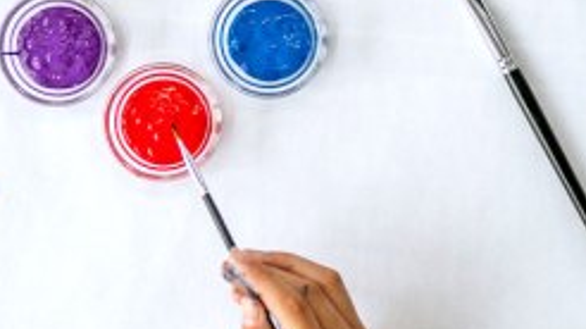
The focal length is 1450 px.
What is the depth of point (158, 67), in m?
0.654
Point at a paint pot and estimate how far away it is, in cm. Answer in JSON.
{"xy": [158, 115], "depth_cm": 65.0}
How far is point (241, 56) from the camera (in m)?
0.650
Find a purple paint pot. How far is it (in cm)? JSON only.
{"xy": [55, 46], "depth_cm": 65.1}
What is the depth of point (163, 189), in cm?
65.4
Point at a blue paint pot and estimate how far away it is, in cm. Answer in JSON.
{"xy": [267, 39], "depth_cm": 65.0}
